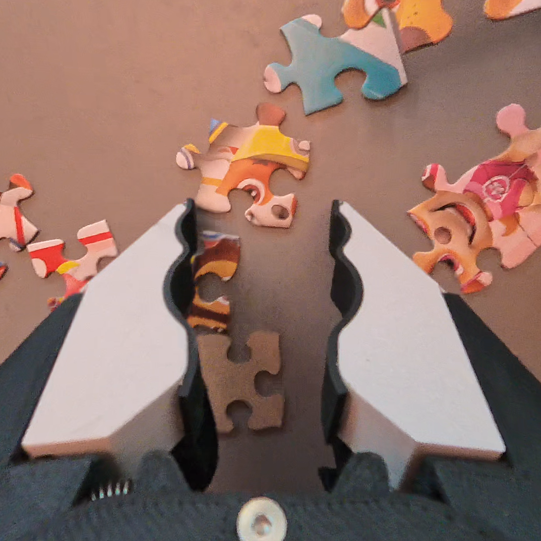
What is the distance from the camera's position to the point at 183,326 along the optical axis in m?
0.086

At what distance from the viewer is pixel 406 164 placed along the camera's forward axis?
0.494 feet

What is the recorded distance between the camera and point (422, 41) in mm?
101

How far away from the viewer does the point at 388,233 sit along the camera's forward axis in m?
0.155

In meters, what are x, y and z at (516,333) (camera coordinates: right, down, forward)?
(0.097, 0.024, 0.160)

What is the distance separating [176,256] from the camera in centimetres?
10.3

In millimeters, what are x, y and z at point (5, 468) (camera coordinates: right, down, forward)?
(-39, 29, 60)

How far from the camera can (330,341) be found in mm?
80

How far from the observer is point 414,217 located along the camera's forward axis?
0.500 feet

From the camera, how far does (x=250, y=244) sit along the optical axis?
6.14 inches

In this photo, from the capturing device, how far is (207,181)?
0.151 meters
